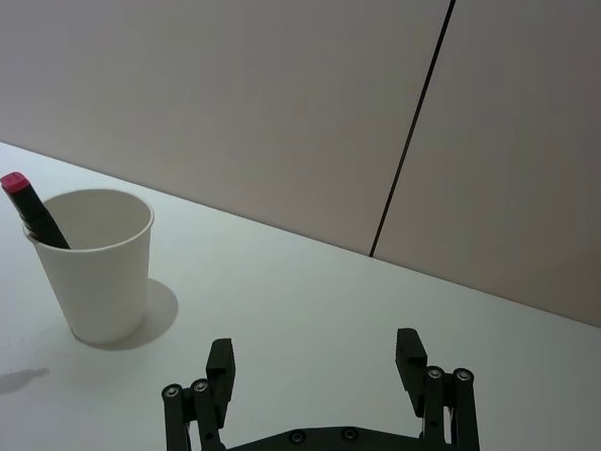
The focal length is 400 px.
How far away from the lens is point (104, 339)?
34.0 cm

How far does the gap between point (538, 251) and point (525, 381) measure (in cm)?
14.1

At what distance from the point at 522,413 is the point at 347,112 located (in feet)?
1.118

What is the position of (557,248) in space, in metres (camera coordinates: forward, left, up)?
(0.428, -0.281, -0.025)

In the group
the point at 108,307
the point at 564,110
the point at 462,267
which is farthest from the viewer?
the point at 462,267

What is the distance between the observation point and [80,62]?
0.494 meters

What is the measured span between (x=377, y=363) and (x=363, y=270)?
0.436 ft

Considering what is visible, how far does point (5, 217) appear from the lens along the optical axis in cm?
46.0

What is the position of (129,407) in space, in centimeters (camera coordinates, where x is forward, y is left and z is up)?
(30.9, 13.3, -14.2)

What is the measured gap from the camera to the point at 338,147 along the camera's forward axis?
1.478 feet

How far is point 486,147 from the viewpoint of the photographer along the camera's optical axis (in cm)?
39.9

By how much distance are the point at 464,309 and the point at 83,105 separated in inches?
21.51

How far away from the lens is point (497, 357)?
41.2 centimetres

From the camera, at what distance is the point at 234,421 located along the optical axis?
0.314 m

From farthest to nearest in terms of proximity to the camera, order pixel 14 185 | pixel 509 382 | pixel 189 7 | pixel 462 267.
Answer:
pixel 462 267 > pixel 189 7 > pixel 509 382 > pixel 14 185

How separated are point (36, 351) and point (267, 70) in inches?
13.60

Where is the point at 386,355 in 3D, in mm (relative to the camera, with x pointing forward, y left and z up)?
(391, -85, -129)

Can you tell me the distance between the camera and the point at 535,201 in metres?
0.409

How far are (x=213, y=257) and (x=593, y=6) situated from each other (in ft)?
1.393

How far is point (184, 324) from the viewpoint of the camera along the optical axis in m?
0.380

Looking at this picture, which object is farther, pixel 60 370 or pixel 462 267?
pixel 462 267

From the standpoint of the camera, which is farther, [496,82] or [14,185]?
[496,82]

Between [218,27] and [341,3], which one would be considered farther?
[218,27]
